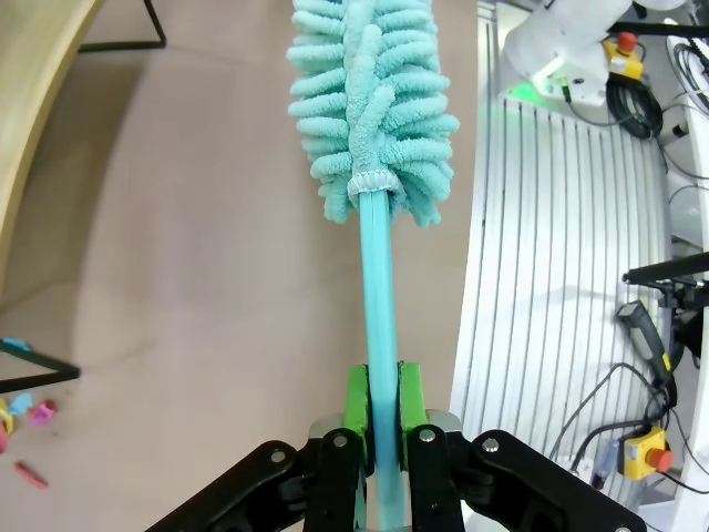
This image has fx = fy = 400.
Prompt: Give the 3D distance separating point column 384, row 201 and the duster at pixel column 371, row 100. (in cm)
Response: 3.3 cm.

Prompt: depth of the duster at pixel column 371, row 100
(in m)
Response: 0.122 m.

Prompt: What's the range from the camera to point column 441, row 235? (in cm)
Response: 41.9 cm.

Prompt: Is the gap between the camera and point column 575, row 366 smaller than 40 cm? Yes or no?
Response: No.

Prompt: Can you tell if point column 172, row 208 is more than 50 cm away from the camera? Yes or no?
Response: No.

